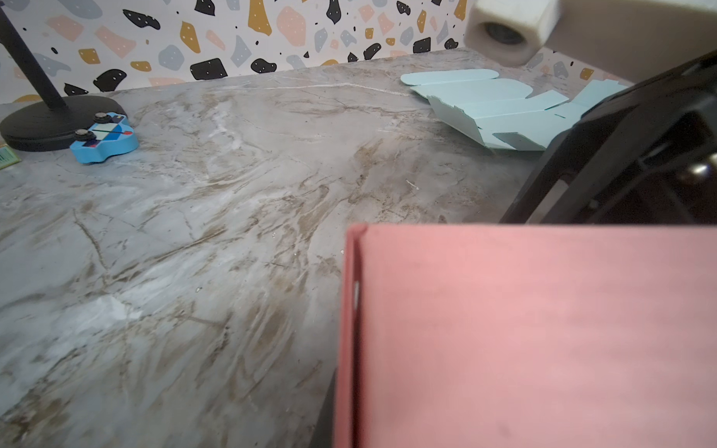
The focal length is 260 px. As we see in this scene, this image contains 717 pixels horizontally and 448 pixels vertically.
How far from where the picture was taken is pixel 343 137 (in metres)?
0.333

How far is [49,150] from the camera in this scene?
0.282 metres

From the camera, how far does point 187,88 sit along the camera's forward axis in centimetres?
42.4

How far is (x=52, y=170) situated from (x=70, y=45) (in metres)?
0.258

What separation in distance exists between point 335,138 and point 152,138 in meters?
0.218

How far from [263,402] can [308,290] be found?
6.6 centimetres

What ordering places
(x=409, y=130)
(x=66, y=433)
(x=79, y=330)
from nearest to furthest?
(x=66, y=433) → (x=79, y=330) → (x=409, y=130)

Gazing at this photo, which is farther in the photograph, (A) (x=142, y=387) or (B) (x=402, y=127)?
(B) (x=402, y=127)

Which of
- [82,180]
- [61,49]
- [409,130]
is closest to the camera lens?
[82,180]

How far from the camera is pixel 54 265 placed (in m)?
0.184

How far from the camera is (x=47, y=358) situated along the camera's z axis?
0.465ft

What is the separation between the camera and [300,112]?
380mm

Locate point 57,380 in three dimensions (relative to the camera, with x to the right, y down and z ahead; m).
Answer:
(-0.162, 0.078, 0.135)

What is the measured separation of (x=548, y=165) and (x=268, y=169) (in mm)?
240

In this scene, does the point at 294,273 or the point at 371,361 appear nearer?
the point at 371,361

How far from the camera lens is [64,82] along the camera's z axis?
0.401m

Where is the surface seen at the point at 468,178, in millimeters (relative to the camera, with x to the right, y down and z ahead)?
(117, -45, 282)

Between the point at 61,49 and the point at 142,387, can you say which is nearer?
the point at 142,387

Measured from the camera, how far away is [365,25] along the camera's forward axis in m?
0.580

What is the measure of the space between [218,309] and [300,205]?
0.107 metres

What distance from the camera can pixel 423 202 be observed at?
9.85 inches

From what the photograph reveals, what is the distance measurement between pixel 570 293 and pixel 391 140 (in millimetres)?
293

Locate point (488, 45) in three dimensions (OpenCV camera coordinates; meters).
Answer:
(0.065, -0.083, 0.134)
